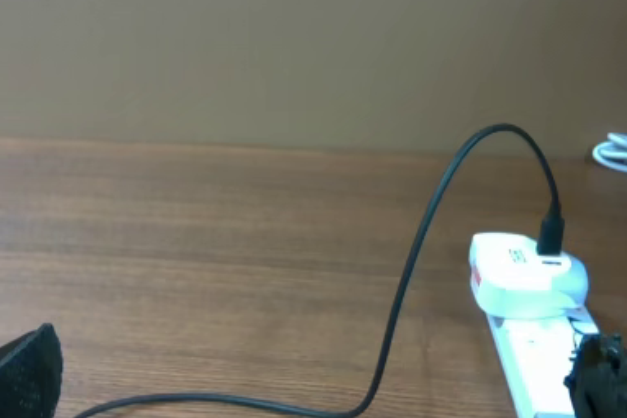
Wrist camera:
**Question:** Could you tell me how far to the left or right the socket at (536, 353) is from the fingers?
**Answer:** Roughly 12.9 centimeters to the right.

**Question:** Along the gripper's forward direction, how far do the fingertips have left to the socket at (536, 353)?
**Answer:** Around 16.9 centimeters forward.

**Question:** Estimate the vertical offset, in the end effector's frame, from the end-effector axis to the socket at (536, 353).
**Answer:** Move the gripper 16.2 centimeters down.

